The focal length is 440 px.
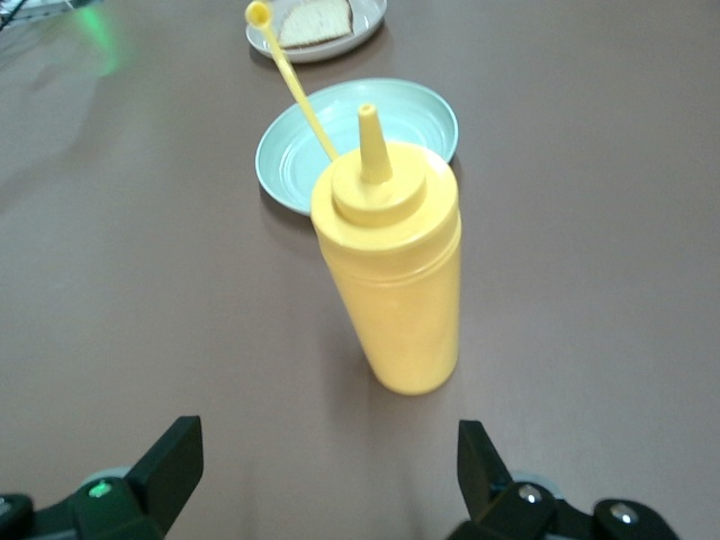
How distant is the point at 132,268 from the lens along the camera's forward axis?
40.8cm

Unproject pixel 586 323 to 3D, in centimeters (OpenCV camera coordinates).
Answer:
(15.5, 3.6, 30.0)

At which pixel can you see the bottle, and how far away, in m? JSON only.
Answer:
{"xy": [394, 271], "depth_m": 0.166}

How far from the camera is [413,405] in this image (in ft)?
0.943

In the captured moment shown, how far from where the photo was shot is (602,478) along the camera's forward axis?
9.64 inches

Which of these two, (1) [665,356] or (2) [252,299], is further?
(2) [252,299]

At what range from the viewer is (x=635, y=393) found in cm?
26.8

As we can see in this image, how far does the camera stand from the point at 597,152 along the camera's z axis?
0.392m

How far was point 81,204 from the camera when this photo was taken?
0.480m

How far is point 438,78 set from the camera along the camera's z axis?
1.646 feet

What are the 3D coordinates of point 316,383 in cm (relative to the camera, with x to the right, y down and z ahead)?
(-3.3, 7.9, 30.9)

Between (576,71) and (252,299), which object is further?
(576,71)

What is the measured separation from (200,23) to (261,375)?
65.2 cm

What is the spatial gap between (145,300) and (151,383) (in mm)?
82

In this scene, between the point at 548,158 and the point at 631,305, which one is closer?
the point at 631,305

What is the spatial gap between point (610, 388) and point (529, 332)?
59mm

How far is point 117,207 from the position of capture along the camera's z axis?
46.4 cm

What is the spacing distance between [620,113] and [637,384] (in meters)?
0.277
